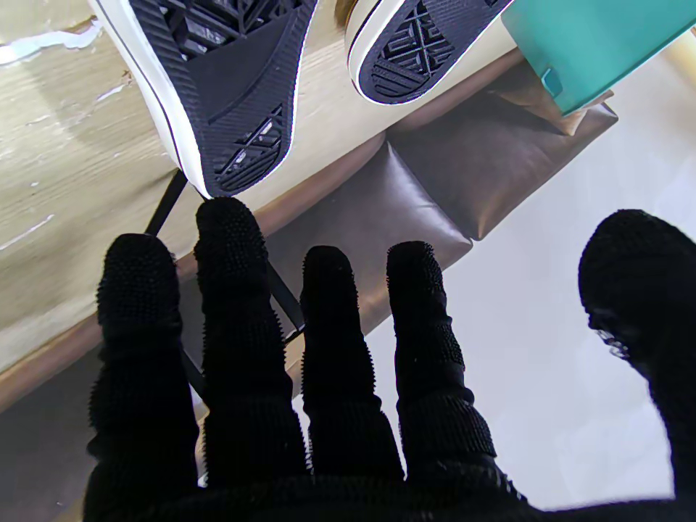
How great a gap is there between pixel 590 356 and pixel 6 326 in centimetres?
68.8

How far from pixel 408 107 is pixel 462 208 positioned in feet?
0.54

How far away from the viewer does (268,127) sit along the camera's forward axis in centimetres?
19.4

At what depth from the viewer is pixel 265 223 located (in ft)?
1.71

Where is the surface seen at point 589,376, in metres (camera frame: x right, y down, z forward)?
(0.337, 0.162, 0.570)

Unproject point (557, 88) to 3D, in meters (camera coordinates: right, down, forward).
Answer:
(0.220, -0.182, 0.427)

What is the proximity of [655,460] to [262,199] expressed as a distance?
0.63 meters

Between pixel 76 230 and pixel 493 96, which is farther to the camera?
pixel 493 96

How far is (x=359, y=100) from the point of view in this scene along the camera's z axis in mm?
417

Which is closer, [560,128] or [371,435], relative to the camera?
[371,435]

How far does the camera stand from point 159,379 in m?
0.08

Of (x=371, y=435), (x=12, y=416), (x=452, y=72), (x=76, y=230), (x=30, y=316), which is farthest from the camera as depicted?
(x=452, y=72)

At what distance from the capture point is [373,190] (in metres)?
0.57

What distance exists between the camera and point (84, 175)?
0.22m

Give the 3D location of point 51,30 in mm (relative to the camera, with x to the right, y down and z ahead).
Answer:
(-110, -85, 139)

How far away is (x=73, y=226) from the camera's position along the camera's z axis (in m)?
0.26

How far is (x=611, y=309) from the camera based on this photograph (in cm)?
7.1

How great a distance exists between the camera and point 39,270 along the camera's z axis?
0.912ft

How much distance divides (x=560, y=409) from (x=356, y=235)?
0.36m

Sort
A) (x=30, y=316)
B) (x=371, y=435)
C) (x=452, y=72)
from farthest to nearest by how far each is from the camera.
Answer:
(x=452, y=72) > (x=30, y=316) > (x=371, y=435)

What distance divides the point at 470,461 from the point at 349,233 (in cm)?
46.4

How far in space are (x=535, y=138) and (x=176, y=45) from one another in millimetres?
650
